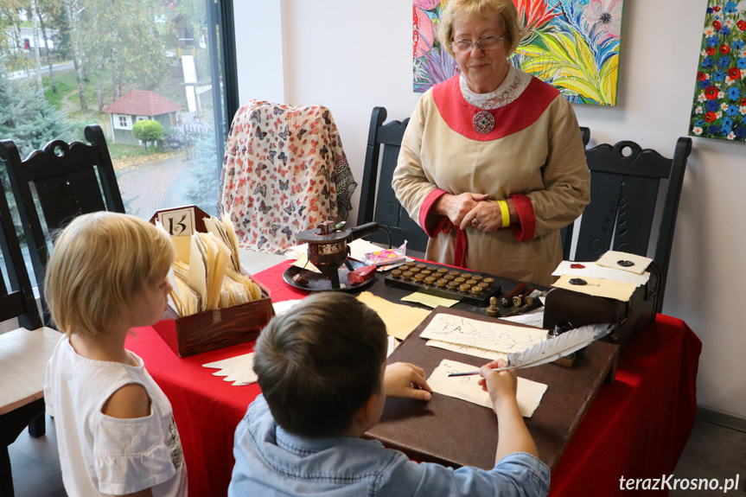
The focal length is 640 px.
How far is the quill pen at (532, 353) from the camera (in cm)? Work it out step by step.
Edge pixels: (464, 376), (609, 324)
Actual span across the line of sight ≈ 27.7 cm
Span in the image = √((609 − 464)² + (376 − 324)²) = 154 px
Depth = focal length × actual span ÷ span in the image = 640 × 27.7 ÷ 154 = 115.1 cm
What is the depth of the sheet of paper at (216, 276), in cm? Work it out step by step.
Edge pixels: (209, 233), (216, 308)
Actual span across the line of sight ≈ 17.4 cm
Span in the image = √((216 − 209)² + (308 − 233)²) = 75 px
Depth = focal length × actual span ÷ span in the image = 640 × 17.4 ÷ 75 = 148.5 cm
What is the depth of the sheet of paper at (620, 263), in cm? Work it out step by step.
Edge pixels: (600, 256), (648, 266)
Actual span across the line of sight ≈ 12.3 cm
Span in the image = √((648 − 600)² + (266 − 256)²) = 49 px
Depth = focal length × actual span ÷ span in the image = 640 × 12.3 ÷ 49 = 160.7 cm
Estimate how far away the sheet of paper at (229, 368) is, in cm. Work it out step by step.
Edge pixels: (202, 366), (253, 353)
Actual span across the line of sight ≈ 11.8 cm
Span in the image = √((253 − 202)² + (366 − 353)²) = 53 px
Depth = focal length × actual span ÷ span in the image = 640 × 11.8 ÷ 53 = 142.5 cm
